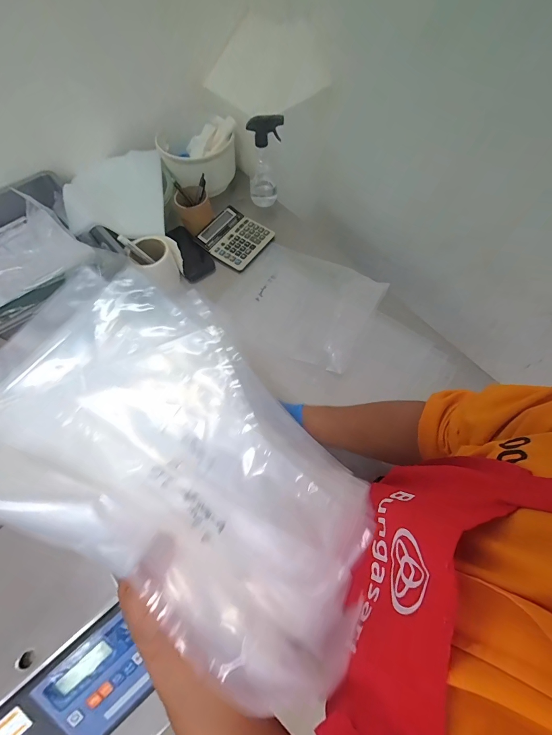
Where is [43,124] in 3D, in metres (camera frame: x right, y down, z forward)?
(-0.583, -0.608, 0.785)

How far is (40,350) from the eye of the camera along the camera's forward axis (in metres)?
0.277

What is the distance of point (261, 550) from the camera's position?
0.261 metres

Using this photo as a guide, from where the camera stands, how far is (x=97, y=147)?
0.822 metres

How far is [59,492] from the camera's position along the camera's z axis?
9.34 inches

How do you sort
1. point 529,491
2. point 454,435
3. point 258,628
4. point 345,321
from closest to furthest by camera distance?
point 529,491 < point 258,628 < point 454,435 < point 345,321

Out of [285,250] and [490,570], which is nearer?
[490,570]

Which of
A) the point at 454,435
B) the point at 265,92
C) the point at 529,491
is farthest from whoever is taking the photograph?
the point at 265,92

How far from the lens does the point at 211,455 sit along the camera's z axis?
0.894 feet

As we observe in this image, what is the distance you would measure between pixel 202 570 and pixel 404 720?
16.4 cm

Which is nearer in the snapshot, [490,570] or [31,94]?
[490,570]

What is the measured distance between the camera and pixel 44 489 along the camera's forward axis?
0.769ft

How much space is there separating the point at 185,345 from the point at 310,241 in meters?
0.603

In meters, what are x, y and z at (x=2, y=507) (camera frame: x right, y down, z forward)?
(-0.186, 0.095, 0.214)

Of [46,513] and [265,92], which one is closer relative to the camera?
[46,513]

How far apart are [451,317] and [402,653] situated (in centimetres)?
92.6

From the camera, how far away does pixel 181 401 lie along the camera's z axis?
27.8cm

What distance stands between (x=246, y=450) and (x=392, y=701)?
0.189 m

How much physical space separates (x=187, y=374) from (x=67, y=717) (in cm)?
49.6

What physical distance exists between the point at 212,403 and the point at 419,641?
22.5cm

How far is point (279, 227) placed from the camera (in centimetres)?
80.1

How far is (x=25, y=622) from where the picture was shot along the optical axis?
431mm

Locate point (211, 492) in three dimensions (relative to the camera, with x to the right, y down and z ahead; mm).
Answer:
(-55, 106, 265)
